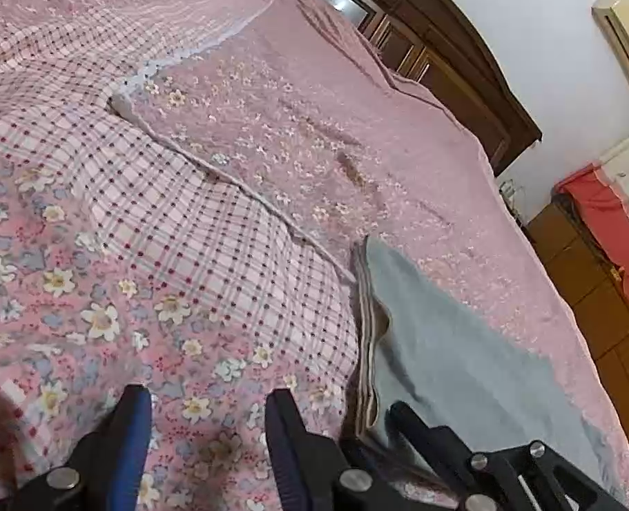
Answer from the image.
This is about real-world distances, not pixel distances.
Prompt: need distance point (227, 199) to point (168, 99)
Tell me briefly.
Response: Roughly 8.9 centimetres in a straight line.

Prompt: Which one is more distant from the lens: point (360, 276) or point (420, 255)? Answer in a sentence.
Response: Point (420, 255) is farther.

Prompt: Are the camera and point (143, 230) separated by more than 8 centimetres? True or false?
Response: True

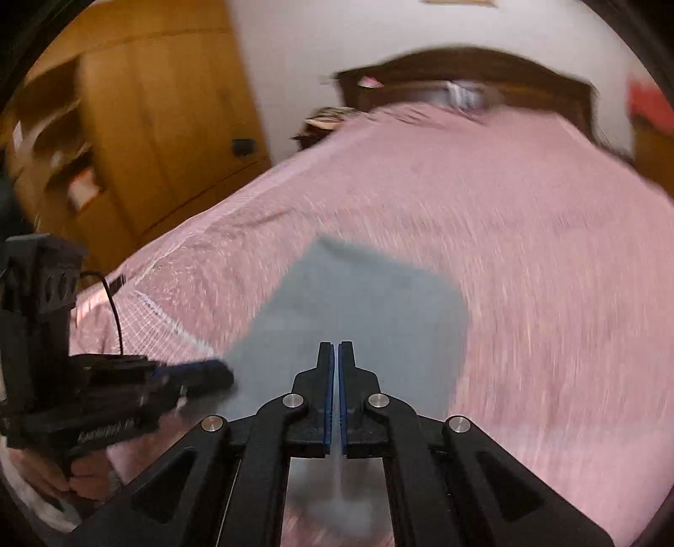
Prompt: need distance point (295, 341) to point (489, 263)
Tell me briefly.
Response: Roughly 19.7 centimetres in a straight line.

Prompt: Which one is more distant from the lens: point (318, 196) or point (295, 341)? Answer in a sentence.
Response: Point (318, 196) is farther.

Prompt: Are the camera and point (329, 86) separated by more than 80 centimetres? True or false?
Response: True

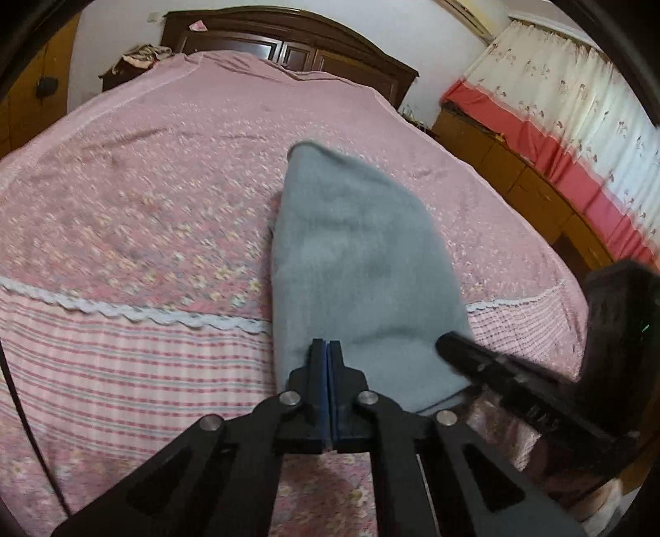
Prompt: need distance point (280, 498) to point (339, 322)
Tell me briefly.
Response: Roughly 10.4 centimetres in a straight line.

Prompt: Which one is more distant from the lens: point (280, 498) or point (225, 100)? Answer in a sentence.
Response: Point (225, 100) is farther.

Prompt: Are the camera and point (339, 322) separated by more than 30 centimetres? True or false?
Response: False

